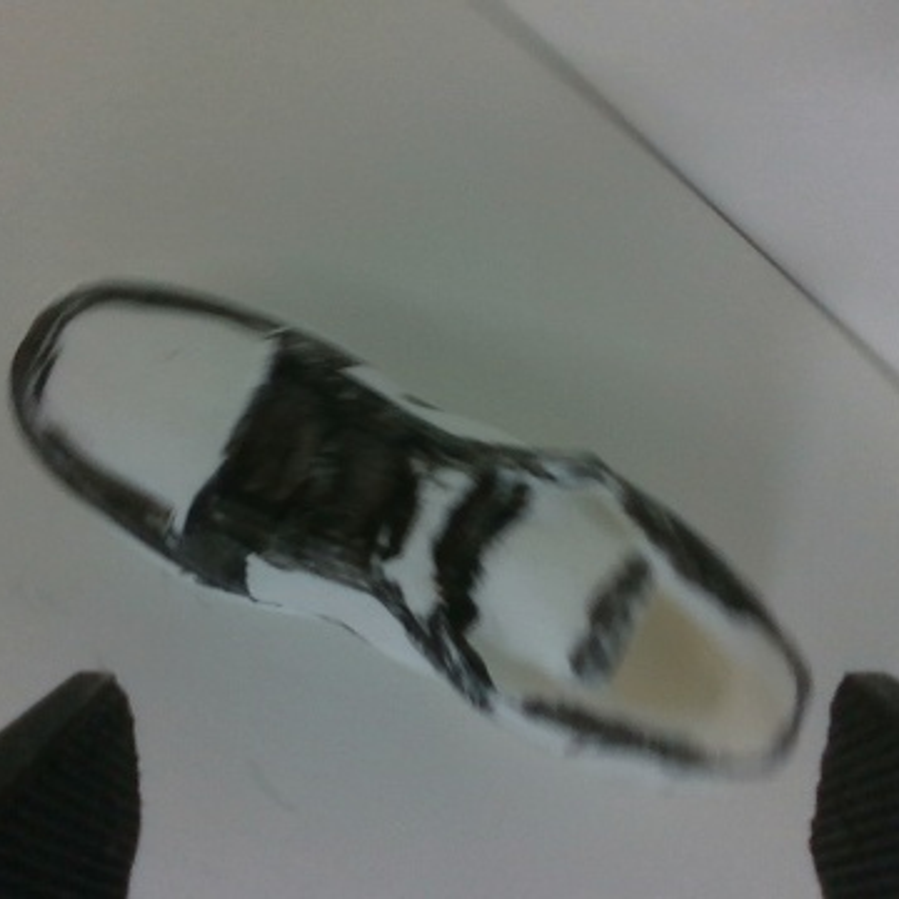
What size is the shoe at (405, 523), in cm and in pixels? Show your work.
Physical size ≈ 15.8 cm
Endpoints: (21, 344), (799, 708)
Size in pixels = √((799 - 21)² + (708 - 344)²) = 859 px
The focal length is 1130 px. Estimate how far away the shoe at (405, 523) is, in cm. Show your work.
Distance from the camera = focal length · physical size / size in pixels = 1130 · 15.8 / 859 = 20.8 cm
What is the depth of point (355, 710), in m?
0.243
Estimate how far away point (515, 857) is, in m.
0.242
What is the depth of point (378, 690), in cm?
24.4
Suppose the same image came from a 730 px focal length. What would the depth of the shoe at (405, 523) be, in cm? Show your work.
Distance from the camera = focal length · physical size / size in pixels = 730 · 15.8 / 859 = 13.4 cm
